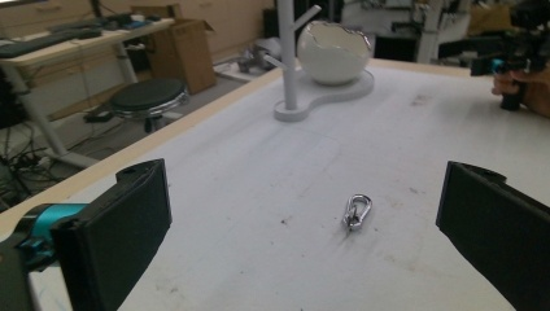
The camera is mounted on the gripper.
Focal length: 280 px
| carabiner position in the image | (356, 211) |
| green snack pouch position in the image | No green snack pouch in view. |
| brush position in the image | Brush not visible. |
